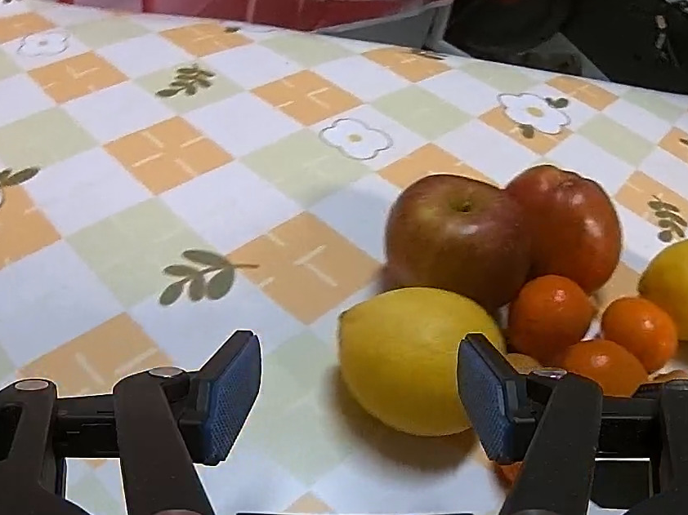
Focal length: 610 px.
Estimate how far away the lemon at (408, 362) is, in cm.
22.3
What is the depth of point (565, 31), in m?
1.382
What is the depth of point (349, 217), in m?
0.324
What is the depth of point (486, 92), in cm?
46.2
